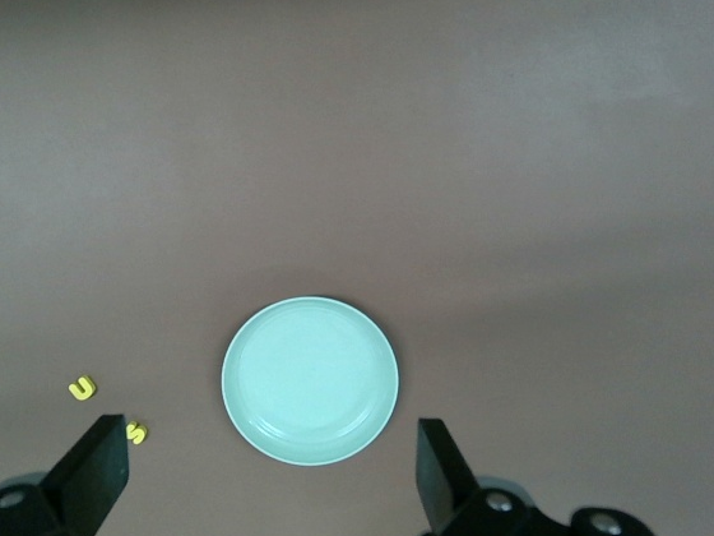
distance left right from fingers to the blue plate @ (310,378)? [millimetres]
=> right 16 millimetres
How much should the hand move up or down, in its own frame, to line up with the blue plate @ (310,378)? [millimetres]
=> down 136 millimetres
